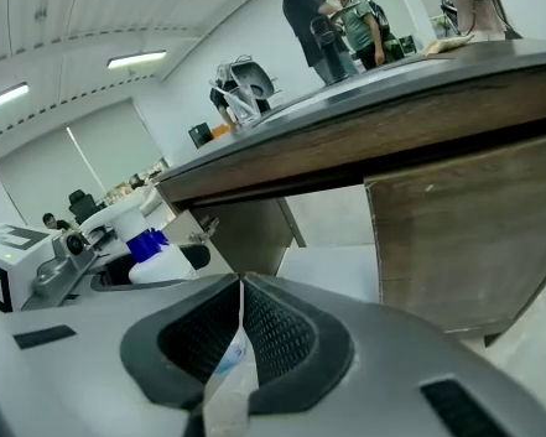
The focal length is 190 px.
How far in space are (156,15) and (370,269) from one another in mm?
3824

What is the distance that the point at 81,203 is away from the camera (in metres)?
2.411

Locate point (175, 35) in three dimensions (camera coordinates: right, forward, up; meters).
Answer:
(-1.672, 2.101, 3.268)

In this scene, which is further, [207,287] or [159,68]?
[159,68]

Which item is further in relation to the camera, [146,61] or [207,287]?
[146,61]

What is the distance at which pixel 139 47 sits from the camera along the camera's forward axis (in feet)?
6.304

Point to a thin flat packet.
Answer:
[225, 367]

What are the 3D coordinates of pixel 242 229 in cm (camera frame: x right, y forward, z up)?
(-9.5, 58.3, -3.6)

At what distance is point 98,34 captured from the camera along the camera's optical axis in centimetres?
108.3

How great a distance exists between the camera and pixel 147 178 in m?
3.759

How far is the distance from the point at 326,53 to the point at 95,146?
4.536 m

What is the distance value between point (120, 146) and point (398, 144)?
15.728ft

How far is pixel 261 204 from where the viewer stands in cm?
68.8

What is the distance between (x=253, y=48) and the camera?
2659mm

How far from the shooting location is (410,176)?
0.185 meters

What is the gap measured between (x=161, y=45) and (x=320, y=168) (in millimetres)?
4427

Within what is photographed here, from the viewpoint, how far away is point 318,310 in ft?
0.243

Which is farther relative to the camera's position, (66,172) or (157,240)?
(66,172)
